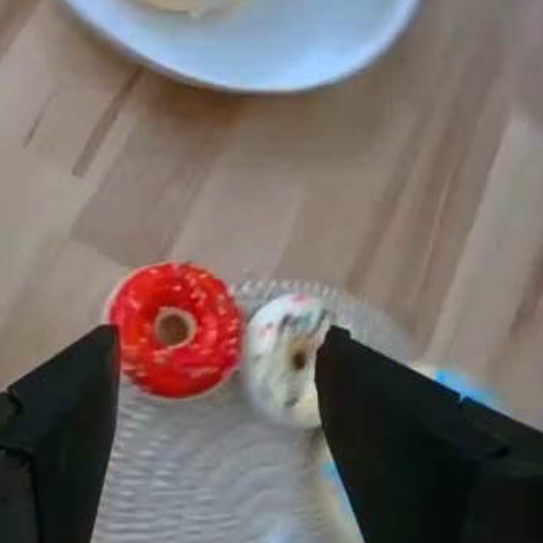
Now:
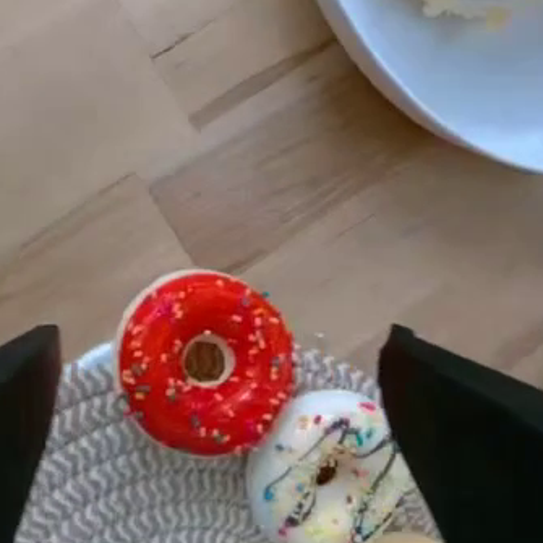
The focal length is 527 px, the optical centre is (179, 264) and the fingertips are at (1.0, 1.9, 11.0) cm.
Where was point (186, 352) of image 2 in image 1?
[157, 329]
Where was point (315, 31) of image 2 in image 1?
[125, 68]
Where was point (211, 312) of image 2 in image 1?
[158, 293]
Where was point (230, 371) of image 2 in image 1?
[194, 325]
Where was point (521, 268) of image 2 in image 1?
[356, 150]
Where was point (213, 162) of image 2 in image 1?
[105, 193]
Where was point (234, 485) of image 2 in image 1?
[245, 406]
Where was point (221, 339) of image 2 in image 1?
[175, 308]
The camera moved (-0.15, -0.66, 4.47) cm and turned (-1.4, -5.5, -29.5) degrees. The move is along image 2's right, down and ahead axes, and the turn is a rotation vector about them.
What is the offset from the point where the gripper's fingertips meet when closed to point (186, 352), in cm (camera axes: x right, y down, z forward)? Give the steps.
Same point in image 1: (157, 329)
Lens distortion: small
With the camera's turn undone = (157, 329) rotated by (1.4, 5.5, 29.5) degrees = (180, 310)
Shift in y = 310 - 352 = -42 px
Pixels from centre = 310 - 264 = 46 px
Depth = (focal length × move down - pixels from centre × move ahead) / shift = (527 × (-0.66) - 46 × 4.47) / (-42) = (-347.82 - 205.62) / (-42) = -553.44 / (-42) = 13.2 cm
Right of the camera = (x - centre x) × depth / focal length = (186 - 179) × 13.2 / 527 = 0.2 cm
Down from the camera = (y - centre y) × depth / focal length = (352 - 264) × 13.2 / 527 = 2.2 cm
From the fingertips = (right, down, depth) - fingertips = (0.2, 2.2, 13.2) - (1.0, 1.9, 11.0) = (-0.8, 0.3, 2.2) cm
Between the fingers? no
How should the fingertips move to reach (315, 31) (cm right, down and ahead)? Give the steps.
Same point in image 1: (125, 68)
Lens distortion: small
With the camera's turn undone = (125, 68) rotated by (1.4, 5.5, 29.5) degrees = (281, 65)
Shift in x = 281 - 315 = -34 px
Pixels from centre = 281 - 179 = 102 px
Depth = (focal length × move right - pixels from centre × move ahead) / shift = (527 × (-0.15) - 102 × 4.47) / (-34) = (-79.05 - 455.94) / (-34) = -534.99 / (-34) = 15.7 cm
Right of the camera = (x - centre x) × depth / focal length = (315 - 179) × 15.7 / 527 = 4.1 cm
Down from the camera = (y - centre y) × depth / focal length = (31 - 264) × 15.7 / 527 = -6.9 cm
From the fingertips = (right, down, depth) - fingertips = (4.1, -6.9, 15.7) - (1.0, 1.9, 11.0) = (3.1, -8.8, 4.7) cm
Between the fingers? no
